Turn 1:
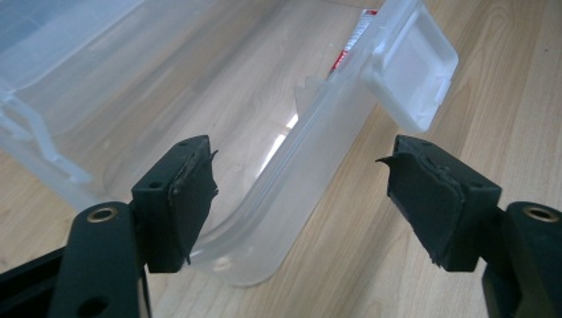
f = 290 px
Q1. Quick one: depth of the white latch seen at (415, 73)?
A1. Around 0.170 meters

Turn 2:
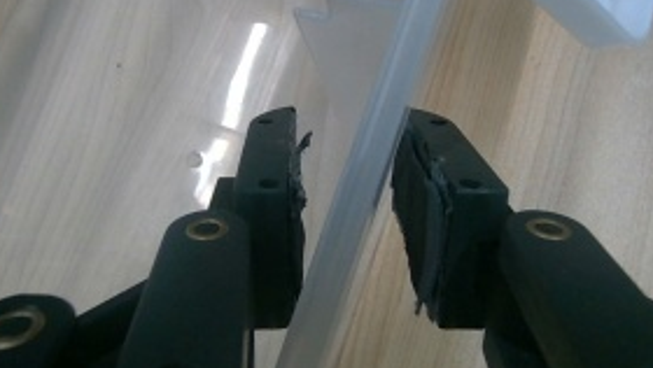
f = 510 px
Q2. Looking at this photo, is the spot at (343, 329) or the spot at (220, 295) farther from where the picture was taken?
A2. The spot at (343, 329)

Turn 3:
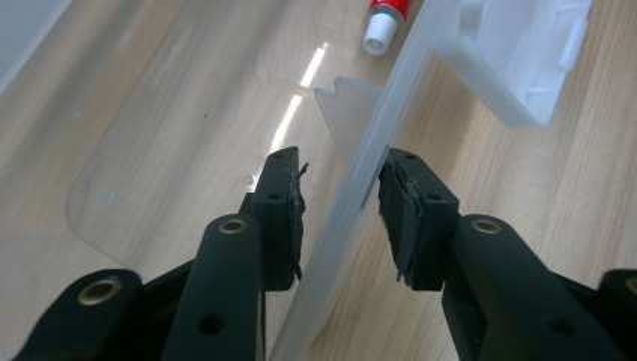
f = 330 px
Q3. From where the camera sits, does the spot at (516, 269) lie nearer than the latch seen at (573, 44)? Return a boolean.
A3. True

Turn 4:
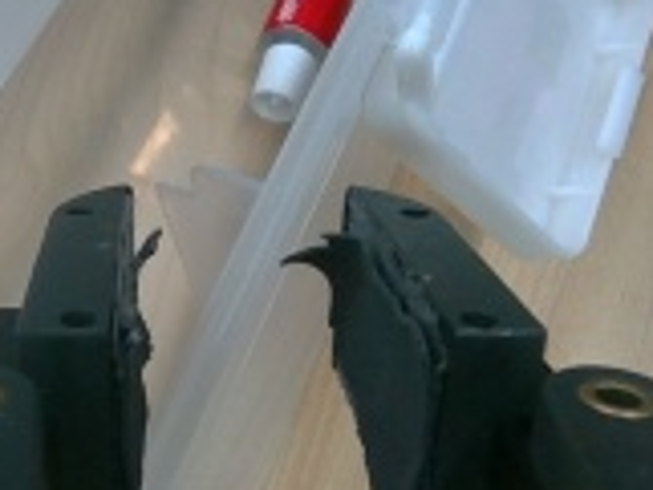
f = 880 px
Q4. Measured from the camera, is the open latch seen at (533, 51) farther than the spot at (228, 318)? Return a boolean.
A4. True

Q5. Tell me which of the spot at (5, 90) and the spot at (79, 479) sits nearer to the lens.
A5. The spot at (79, 479)

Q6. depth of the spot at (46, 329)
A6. Around 0.078 meters

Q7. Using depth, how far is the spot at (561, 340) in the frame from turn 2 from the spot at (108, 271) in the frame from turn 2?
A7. Around 0.157 meters

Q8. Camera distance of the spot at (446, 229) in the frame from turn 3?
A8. Around 0.078 meters

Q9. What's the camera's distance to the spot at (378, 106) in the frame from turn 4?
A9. Around 0.144 meters

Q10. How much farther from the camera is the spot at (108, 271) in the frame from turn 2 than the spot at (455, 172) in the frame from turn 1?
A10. 0.099 meters

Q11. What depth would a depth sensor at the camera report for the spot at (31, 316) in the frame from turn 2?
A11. Around 0.061 meters

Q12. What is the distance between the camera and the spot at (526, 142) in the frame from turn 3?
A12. Around 0.160 meters

